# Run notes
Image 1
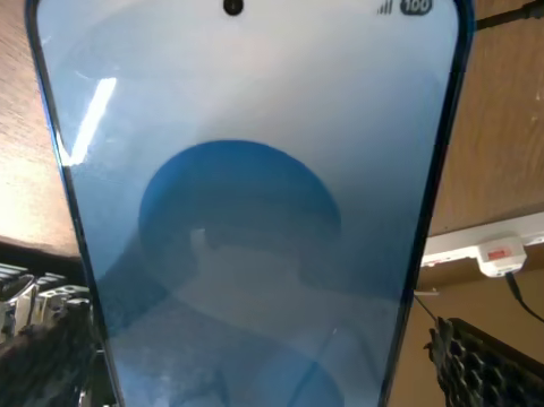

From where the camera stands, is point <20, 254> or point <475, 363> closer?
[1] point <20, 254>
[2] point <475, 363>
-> 2
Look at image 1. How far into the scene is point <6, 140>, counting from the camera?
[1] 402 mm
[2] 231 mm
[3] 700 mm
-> 2
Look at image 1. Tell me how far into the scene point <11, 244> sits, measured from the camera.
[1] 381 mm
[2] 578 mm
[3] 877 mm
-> 1
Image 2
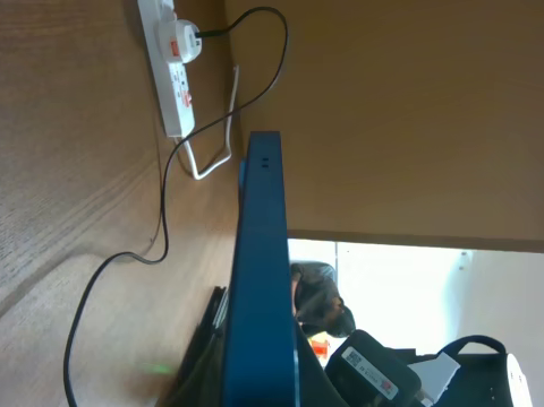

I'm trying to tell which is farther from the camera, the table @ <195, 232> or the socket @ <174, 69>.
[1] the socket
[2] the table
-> 2
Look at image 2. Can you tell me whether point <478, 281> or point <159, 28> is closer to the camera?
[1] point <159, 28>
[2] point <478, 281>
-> 1
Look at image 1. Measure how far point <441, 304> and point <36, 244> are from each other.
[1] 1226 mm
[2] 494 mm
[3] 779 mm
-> 3
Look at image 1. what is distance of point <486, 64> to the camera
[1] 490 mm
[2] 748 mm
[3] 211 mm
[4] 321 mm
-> 3
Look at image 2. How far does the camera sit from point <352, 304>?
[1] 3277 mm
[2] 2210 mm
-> 1
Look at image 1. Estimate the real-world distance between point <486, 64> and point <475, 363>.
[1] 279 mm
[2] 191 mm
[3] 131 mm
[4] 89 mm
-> 2
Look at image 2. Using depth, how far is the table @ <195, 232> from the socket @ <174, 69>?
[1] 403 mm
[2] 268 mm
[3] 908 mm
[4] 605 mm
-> 2
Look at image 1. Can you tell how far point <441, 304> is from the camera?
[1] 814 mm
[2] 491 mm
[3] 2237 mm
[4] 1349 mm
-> 1
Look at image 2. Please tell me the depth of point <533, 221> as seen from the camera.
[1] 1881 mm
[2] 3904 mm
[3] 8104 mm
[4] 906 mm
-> 4
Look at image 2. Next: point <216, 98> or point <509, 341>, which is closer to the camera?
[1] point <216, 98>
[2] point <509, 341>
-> 1
